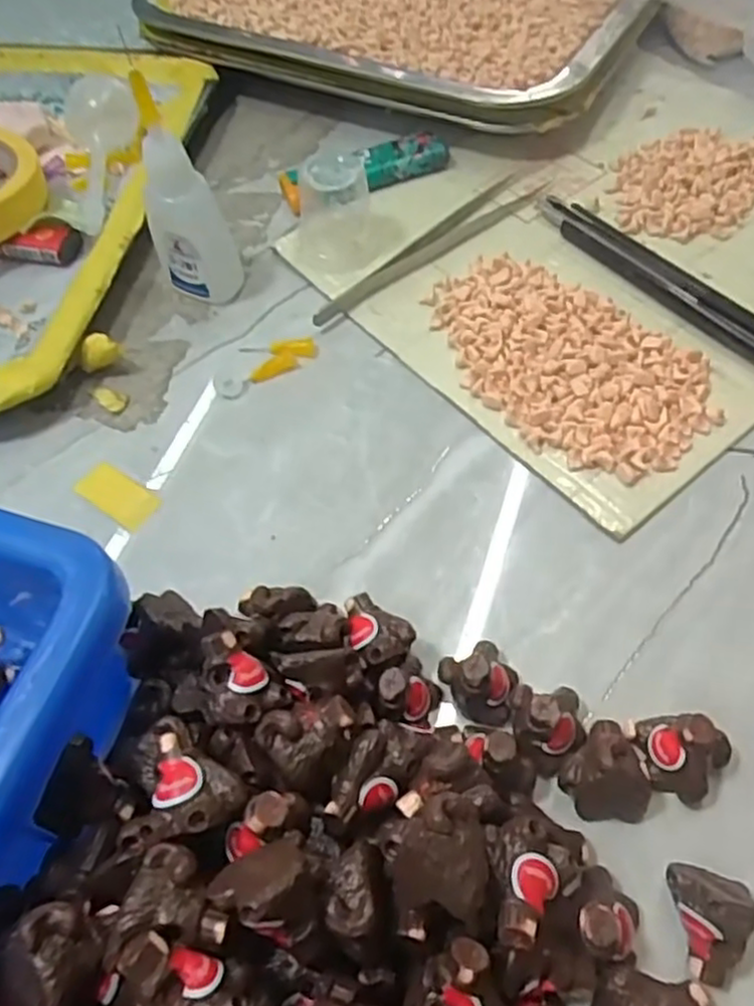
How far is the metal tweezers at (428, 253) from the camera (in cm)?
30.1
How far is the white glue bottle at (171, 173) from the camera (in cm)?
27.3
